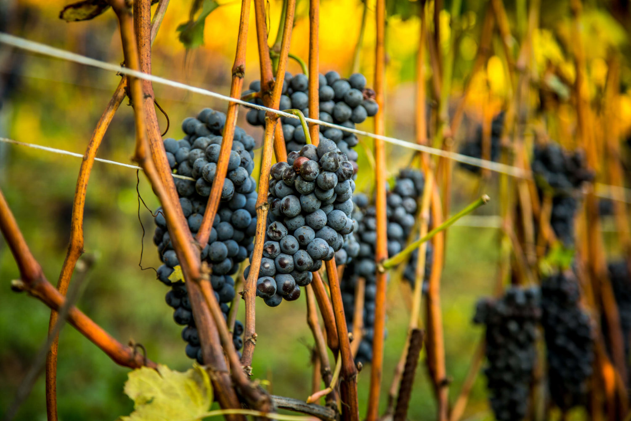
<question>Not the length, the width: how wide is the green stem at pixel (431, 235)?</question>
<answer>4 millimetres</answer>
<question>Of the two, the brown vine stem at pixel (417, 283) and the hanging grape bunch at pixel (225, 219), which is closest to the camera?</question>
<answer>the hanging grape bunch</answer>
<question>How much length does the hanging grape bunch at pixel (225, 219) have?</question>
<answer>175 millimetres</answer>
